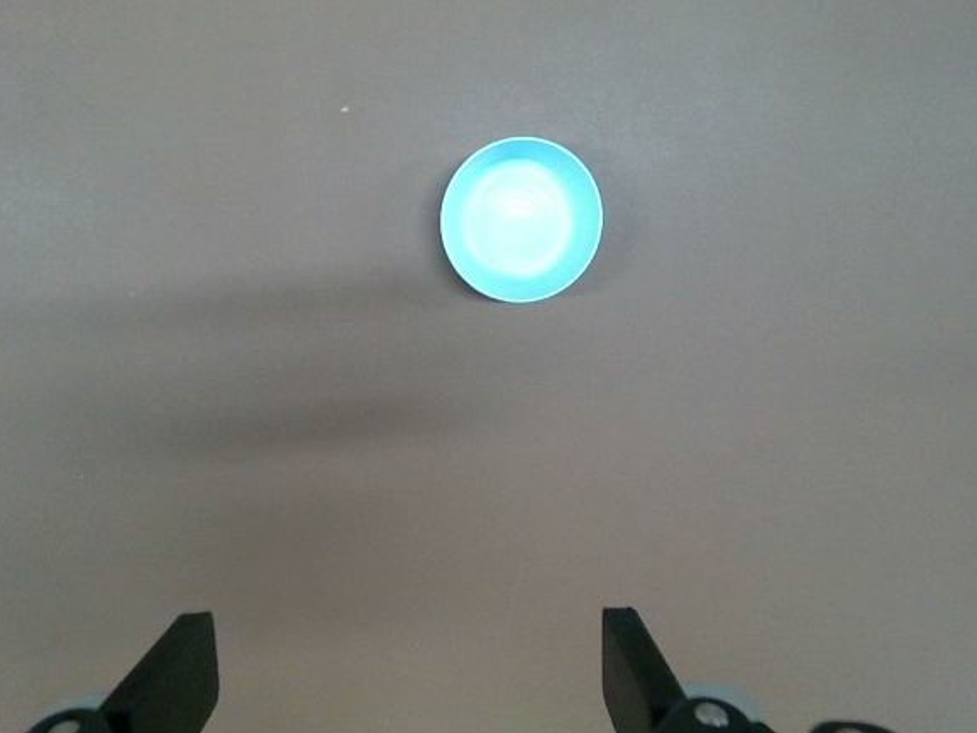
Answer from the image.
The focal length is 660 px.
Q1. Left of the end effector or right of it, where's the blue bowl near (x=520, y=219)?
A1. right

